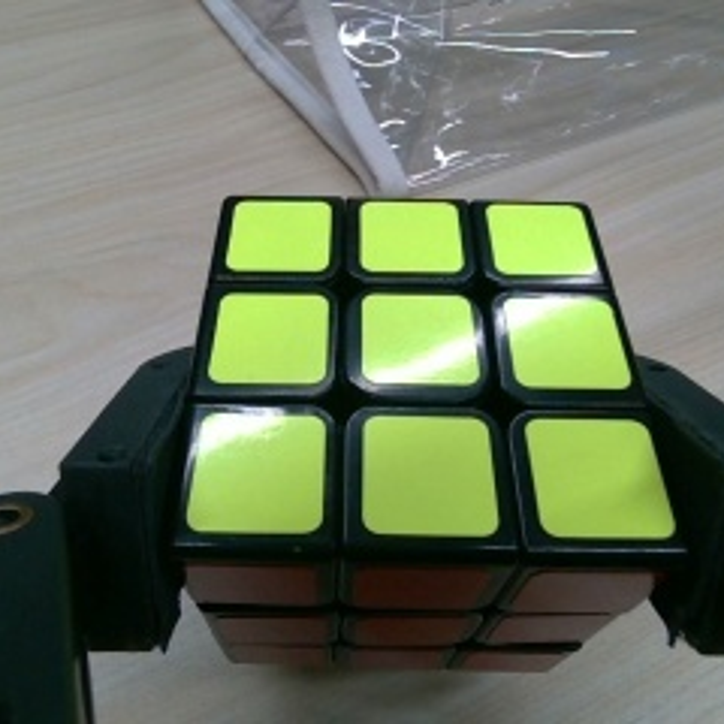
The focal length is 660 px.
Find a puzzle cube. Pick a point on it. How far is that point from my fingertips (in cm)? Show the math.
Where the fingertips would meet: at (399, 405), depth ≈ 11.4 cm
Puzzle cube: at (426, 526), depth ≈ 6.4 cm
Forward = object depth − fingertip depth = 6.4 − 11.4 = -5.0 cm
Right of the fingertips ≈ -0.1 cm
Down from the fingertips ≈ 0.9 cm
Straight-line distance = √(forward² + right² + down²) = √((-5.0)² + (-0.1)² + 0.9²) = 5.1 cm
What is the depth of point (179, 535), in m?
0.064
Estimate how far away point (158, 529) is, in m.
0.066
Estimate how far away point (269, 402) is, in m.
0.073
